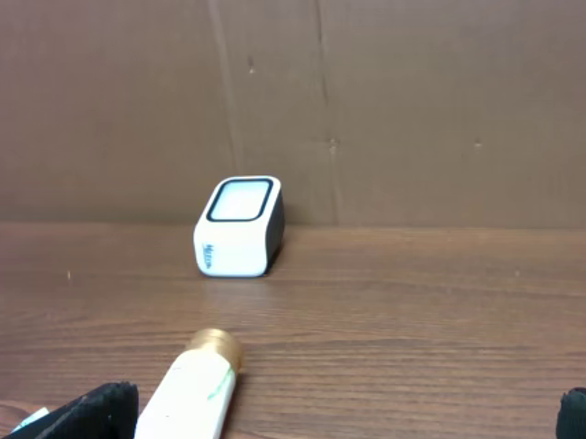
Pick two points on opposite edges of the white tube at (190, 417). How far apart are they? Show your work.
True size ≈ 5.6 cm
Edge pixels: (147, 404), (222, 427)
Size in pixels = √((222 − 147)² + (427 − 404)²) = 78 px
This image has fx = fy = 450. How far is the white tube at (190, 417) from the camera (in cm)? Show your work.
Depth = focal length × true size ÷ size in pixels = 450 × 5.6 ÷ 78 = 32.3 cm
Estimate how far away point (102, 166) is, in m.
0.725
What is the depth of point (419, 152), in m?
0.600
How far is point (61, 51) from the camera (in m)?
0.653
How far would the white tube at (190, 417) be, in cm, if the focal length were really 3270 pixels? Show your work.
Depth = focal length × true size ÷ size in pixels = 3270 × 5.6 ÷ 78 = 234.8 cm
